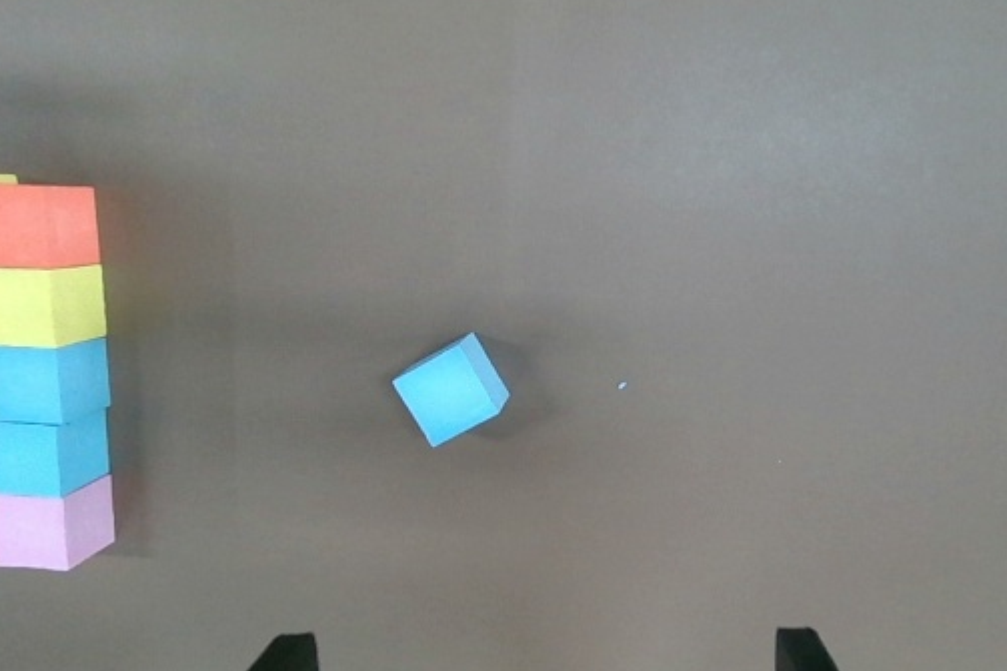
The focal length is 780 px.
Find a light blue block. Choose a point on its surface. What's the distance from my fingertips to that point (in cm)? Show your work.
Where the fingertips would meet: pixel (548, 643), depth ≈ 16.4 cm
Light blue block: pixel (55, 387), depth ≈ 59.4 cm
Forward = object depth - fingertip depth = 59.4 - 16.4 = 43.0 cm
Right of the fingertips ≈ -41.0 cm
Down from the fingertips ≈ -4.0 cm
Distance = √(forward² + right² + down²) = √(43.0² + (-41.0)² + (-4.0)²) = 59.5 cm
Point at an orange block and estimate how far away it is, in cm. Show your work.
Position in the image: (23, 227)
Opposite edges: (31, 185), (31, 267)
Apparent size = 267 - 185 = 82 px
Real size ≈ 6.0 cm
Distance = focal length × real size / apparent size = 780 × 6.0 / 82 = 57.1 cm
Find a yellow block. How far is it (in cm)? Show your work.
Position in the image: (23, 307)
Opposite edges: (36, 270), (37, 346)
Apparent size = √((37 - 36)² + (346 - 270)²) = 76 px
Real size ≈ 5.8 cm
Distance = focal length × real size / apparent size = 780 × 5.8 / 76 = 59.5 cm
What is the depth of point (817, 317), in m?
0.62
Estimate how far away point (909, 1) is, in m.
0.57
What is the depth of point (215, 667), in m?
0.70
